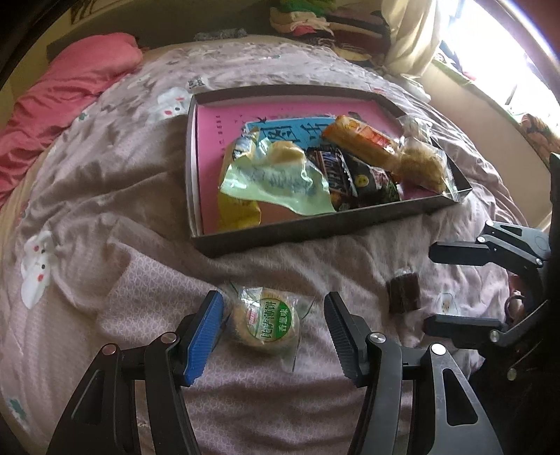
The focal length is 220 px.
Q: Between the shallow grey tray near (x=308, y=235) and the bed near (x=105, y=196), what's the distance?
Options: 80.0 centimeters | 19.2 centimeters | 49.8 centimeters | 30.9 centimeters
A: 19.2 centimeters
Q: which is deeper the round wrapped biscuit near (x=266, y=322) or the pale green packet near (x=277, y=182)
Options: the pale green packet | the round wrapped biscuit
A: the pale green packet
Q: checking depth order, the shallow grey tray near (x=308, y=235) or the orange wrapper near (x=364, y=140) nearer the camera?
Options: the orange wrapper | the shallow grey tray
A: the shallow grey tray
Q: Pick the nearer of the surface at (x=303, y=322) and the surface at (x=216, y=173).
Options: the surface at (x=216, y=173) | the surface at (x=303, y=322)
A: the surface at (x=303, y=322)
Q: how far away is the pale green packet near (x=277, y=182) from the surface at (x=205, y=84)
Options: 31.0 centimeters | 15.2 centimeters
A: 31.0 centimeters
